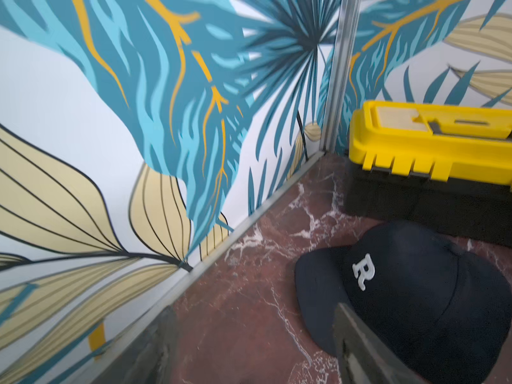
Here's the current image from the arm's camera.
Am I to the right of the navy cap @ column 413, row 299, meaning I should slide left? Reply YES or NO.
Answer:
NO
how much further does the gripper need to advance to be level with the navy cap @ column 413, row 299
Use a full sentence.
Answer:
To be level with the navy cap @ column 413, row 299, the gripper must still advance 10 cm.
